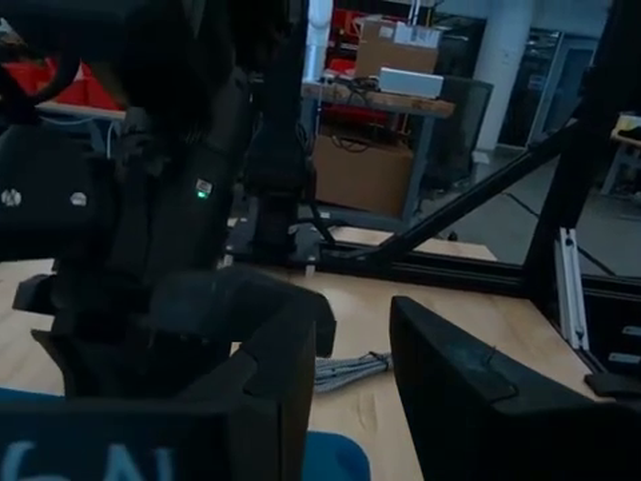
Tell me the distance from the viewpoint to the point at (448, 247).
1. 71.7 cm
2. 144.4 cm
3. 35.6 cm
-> 1
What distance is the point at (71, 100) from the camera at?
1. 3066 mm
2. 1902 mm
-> 2
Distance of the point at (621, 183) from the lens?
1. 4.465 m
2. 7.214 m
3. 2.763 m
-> 1
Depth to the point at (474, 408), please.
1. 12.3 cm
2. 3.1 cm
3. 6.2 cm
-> 3
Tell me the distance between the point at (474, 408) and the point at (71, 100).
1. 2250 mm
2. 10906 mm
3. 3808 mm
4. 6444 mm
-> 1
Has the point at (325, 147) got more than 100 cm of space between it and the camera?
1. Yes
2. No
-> 1
